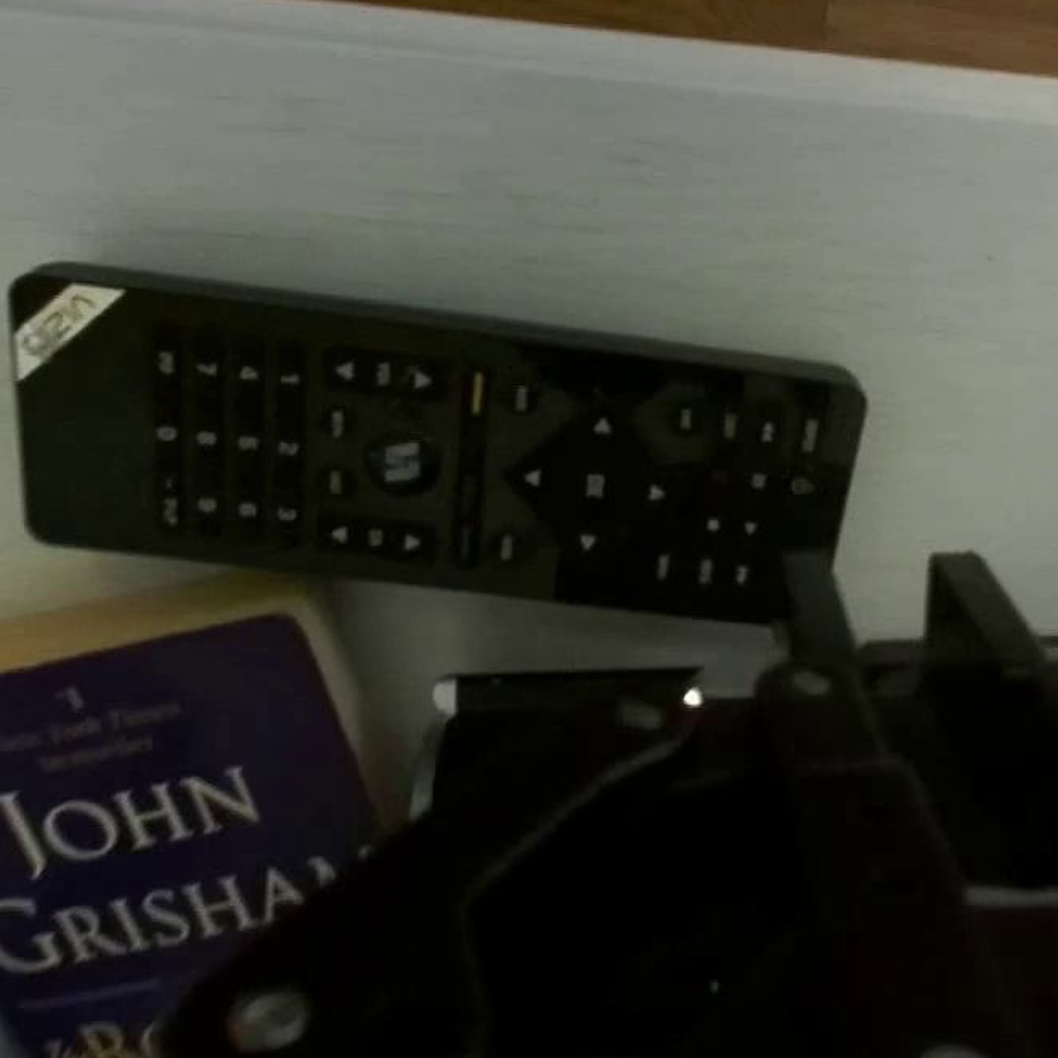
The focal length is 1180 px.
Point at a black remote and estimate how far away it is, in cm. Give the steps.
Location: (262, 427)
Opposite edges: (19, 398), (845, 494)
Size in pixels = sqrt((845 - 19)**2 + (494 - 398)**2) = 832 px
True size ~ 15.9 cm
Distance = focal length * true size / size in pixels = 1180 * 15.9 / 832 = 22.6 cm
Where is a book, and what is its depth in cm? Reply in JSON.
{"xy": [106, 748], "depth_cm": 24.7}
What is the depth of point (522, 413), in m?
0.23
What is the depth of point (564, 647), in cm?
27.7
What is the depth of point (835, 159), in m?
0.24
